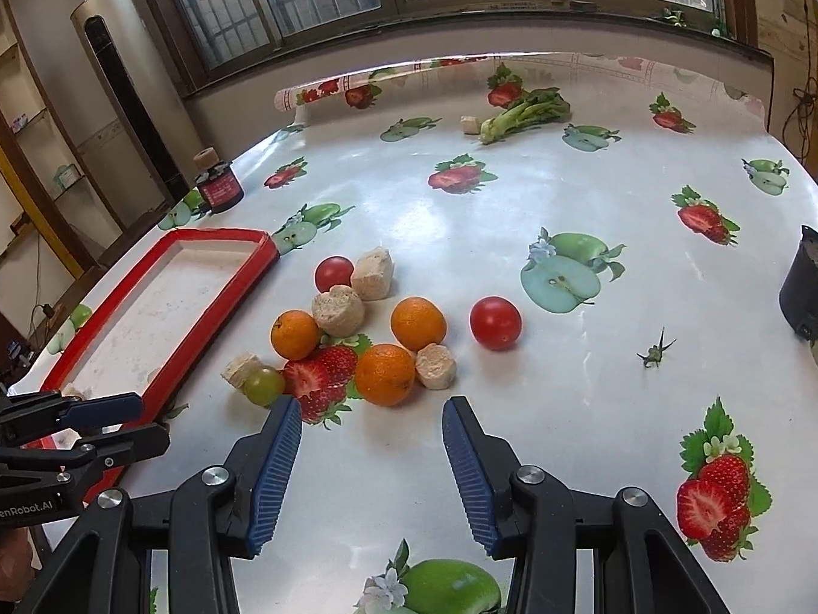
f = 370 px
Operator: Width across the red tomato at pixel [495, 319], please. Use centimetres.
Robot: 3.3 cm wide.
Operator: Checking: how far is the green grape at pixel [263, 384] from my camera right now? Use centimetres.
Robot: The camera is 23.3 cm from the green grape at pixel [263, 384].
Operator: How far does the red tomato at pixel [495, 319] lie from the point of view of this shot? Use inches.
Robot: 8.2 in or so.
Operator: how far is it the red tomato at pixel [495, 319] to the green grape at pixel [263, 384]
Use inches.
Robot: That's roughly 5.9 in.
